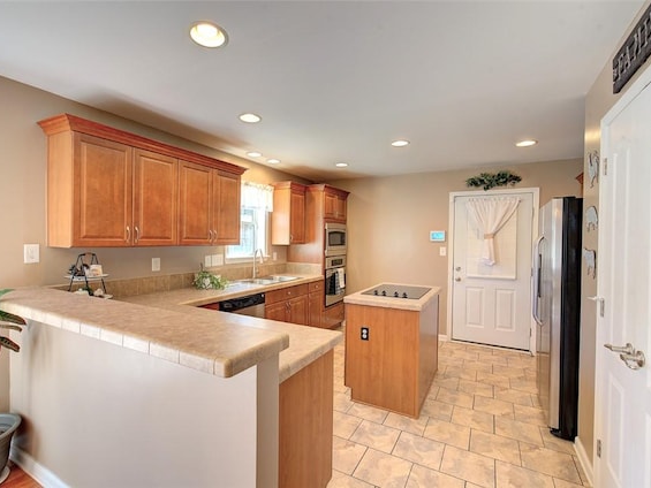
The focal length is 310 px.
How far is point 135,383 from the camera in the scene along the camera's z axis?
126 centimetres

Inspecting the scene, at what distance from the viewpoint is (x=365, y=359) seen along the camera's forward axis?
2.71 metres

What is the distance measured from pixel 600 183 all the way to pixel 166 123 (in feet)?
10.2

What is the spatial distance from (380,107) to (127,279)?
251 centimetres

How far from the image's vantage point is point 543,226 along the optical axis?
265 centimetres

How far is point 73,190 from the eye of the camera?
2029 mm

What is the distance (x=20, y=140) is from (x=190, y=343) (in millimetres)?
2139

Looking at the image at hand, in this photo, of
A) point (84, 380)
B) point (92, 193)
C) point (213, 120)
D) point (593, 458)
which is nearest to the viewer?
point (84, 380)

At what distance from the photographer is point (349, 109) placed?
2407mm

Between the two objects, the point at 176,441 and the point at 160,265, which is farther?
the point at 160,265

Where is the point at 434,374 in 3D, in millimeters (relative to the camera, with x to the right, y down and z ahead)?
(1134, 1359, 3298)

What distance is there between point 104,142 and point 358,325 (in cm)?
240

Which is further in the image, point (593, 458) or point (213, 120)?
point (213, 120)

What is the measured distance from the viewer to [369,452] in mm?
2092

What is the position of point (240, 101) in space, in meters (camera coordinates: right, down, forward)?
(-0.62, -1.03, 2.26)

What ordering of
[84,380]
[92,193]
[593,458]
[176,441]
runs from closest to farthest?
[176,441], [84,380], [593,458], [92,193]

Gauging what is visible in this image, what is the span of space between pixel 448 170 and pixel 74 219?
4295mm

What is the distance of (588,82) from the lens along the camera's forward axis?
6.54 feet

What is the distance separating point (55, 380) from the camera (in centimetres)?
159

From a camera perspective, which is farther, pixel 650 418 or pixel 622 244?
pixel 622 244

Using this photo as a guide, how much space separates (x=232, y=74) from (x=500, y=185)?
373cm

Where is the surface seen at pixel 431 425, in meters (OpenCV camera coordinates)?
(0.81, 1.39, 2.42)

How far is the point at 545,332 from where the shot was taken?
8.30ft
